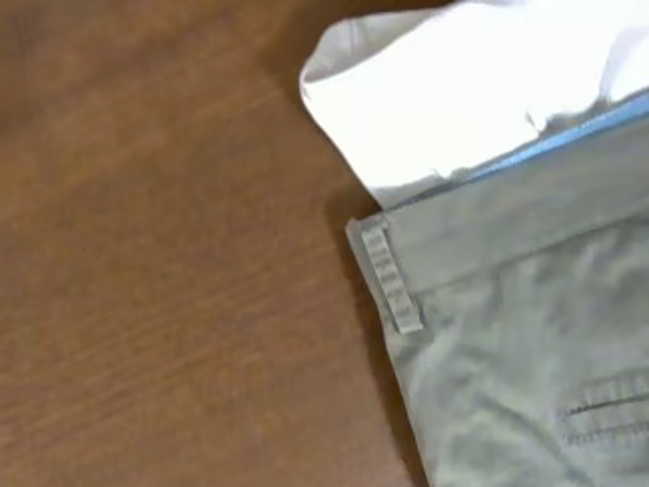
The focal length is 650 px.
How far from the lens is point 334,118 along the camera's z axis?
0.288 meters

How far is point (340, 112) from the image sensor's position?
0.285m

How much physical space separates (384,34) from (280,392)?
0.162 meters

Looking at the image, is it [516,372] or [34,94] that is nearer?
[516,372]

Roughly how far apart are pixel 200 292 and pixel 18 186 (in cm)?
9.9

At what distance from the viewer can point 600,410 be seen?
277 millimetres

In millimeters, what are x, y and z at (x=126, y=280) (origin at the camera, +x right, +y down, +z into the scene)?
(-92, 17, 292)

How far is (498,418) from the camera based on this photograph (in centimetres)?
27.8

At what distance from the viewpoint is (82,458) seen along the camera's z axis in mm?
279

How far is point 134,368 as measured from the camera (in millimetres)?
287

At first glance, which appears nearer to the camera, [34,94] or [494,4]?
[494,4]

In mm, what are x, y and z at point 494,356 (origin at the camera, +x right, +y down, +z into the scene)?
(72, 49, 281)

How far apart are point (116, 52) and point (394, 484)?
0.240 metres

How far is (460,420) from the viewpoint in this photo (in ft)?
0.912

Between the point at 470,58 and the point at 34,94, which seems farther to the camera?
the point at 34,94

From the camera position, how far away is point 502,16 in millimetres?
273

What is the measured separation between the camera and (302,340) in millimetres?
296

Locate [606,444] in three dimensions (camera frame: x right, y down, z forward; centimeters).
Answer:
(11.7, 8.4, 27.5)

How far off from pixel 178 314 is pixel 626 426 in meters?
0.198

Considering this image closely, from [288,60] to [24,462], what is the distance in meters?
0.223
